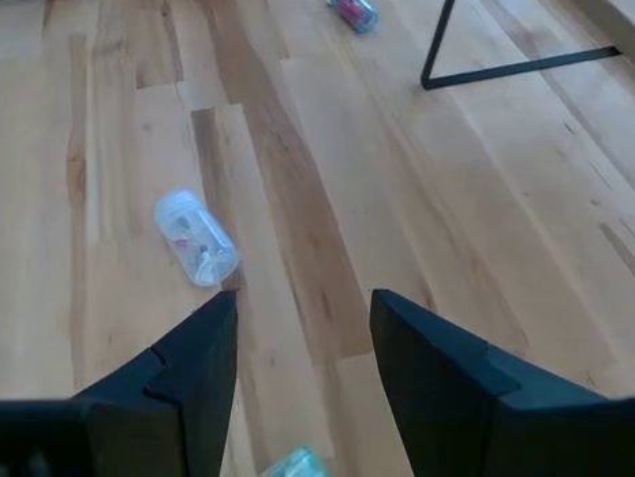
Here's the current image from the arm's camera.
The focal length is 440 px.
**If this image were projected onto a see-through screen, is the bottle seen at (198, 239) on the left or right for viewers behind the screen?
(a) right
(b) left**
(a) right

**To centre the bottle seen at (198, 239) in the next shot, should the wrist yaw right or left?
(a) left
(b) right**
(a) left

